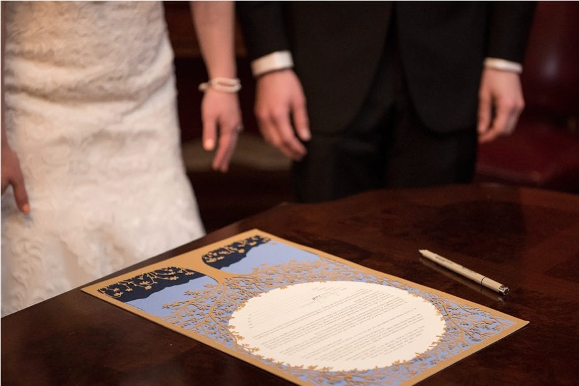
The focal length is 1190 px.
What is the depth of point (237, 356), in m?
1.361
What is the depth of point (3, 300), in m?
1.903
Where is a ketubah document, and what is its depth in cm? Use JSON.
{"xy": [308, 317], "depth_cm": 144.7}
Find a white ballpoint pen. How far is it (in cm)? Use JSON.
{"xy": [465, 272], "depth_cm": 156.3}
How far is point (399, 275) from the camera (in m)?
1.569
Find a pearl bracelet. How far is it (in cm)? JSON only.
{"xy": [221, 85], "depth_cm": 203.2}
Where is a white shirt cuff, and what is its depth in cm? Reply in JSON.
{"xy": [271, 62], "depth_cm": 221.7}
